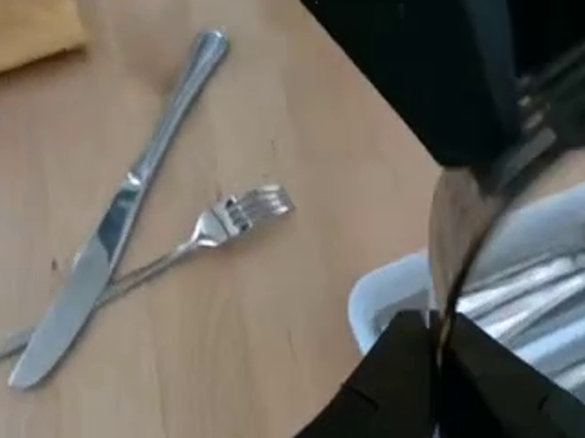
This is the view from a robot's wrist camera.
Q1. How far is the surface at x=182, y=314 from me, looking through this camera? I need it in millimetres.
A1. Estimated at 316 mm.

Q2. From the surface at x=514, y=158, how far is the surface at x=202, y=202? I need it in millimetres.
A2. About 275 mm.

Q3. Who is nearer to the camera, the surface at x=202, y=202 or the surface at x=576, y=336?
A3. The surface at x=576, y=336 is nearer.

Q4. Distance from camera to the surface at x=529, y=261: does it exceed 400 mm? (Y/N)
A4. N

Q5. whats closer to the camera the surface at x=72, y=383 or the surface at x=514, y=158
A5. Looks like the surface at x=514, y=158.

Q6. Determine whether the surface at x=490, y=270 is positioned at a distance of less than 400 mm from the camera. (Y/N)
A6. Y

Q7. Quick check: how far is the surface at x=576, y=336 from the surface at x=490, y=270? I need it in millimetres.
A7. About 53 mm apart.

